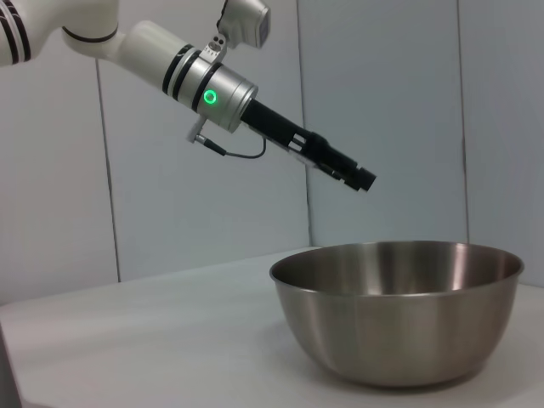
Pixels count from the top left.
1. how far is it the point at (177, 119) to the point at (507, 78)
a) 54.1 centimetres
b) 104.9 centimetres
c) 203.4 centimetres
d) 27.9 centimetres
a
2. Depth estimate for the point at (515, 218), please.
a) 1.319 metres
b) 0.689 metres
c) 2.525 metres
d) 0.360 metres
b
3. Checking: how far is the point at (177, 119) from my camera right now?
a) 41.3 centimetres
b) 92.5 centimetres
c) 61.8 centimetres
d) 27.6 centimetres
b
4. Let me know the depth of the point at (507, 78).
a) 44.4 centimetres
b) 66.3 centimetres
b
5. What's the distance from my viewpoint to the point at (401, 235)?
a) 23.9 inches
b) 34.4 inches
b
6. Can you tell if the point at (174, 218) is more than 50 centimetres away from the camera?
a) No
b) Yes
b
